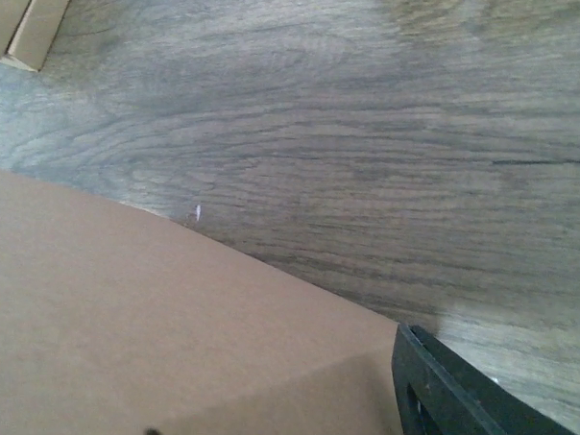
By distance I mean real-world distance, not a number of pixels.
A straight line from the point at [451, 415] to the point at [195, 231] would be 9 inches long.
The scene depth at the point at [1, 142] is 17 inches.
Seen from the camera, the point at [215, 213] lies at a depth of 10 inches.
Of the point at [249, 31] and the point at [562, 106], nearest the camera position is the point at [562, 106].
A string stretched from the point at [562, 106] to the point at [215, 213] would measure 8 inches.
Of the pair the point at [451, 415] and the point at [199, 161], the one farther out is the point at [199, 161].
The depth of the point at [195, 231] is 11 inches.
